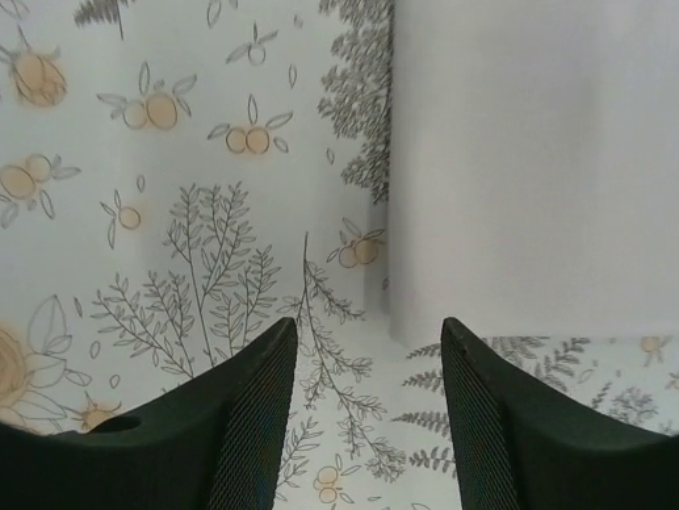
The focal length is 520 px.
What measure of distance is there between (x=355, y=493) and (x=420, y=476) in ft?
0.10

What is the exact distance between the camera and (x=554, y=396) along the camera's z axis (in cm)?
8.7

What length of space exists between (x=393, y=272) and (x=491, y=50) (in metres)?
0.10

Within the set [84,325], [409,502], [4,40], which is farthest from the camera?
[409,502]

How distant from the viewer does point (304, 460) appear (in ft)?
0.76

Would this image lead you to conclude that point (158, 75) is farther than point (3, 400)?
No

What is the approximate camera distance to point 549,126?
0.671ft

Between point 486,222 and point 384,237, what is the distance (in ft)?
0.14

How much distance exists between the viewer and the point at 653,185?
211mm

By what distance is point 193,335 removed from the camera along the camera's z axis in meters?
0.22

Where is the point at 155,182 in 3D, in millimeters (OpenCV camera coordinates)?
(-70, -28, 203)

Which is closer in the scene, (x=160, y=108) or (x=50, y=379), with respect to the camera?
(x=160, y=108)

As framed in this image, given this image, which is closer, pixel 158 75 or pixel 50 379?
pixel 158 75

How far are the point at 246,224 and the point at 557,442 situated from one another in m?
0.16

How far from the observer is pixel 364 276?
0.703ft

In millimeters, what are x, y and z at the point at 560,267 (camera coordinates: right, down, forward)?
(95, 5, 217)

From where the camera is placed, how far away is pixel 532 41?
0.647ft

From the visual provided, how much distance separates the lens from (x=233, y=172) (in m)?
0.20

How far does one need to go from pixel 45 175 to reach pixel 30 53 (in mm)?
43

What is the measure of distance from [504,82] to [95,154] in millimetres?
160

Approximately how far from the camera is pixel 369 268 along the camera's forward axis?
0.702 ft

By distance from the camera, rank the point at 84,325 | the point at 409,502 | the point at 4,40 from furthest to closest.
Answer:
the point at 409,502 > the point at 84,325 > the point at 4,40

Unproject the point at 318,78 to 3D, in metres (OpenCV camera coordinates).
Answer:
(-0.008, -0.067, 0.197)
